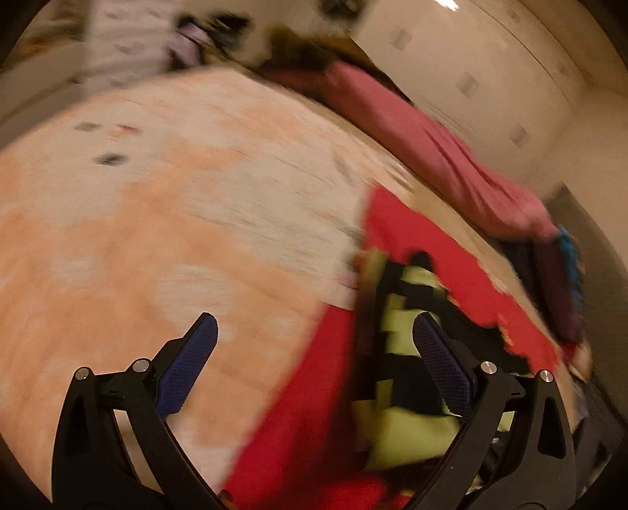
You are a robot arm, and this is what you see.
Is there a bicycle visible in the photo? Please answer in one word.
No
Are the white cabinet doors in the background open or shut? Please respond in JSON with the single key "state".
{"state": "shut"}
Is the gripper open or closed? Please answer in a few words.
The gripper is open.
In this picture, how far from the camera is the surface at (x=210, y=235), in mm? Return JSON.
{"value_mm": 224}
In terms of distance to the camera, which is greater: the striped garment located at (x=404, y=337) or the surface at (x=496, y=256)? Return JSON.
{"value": "surface at (x=496, y=256)"}
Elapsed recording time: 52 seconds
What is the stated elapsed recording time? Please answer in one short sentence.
The elapsed recording time is 52 seconds.
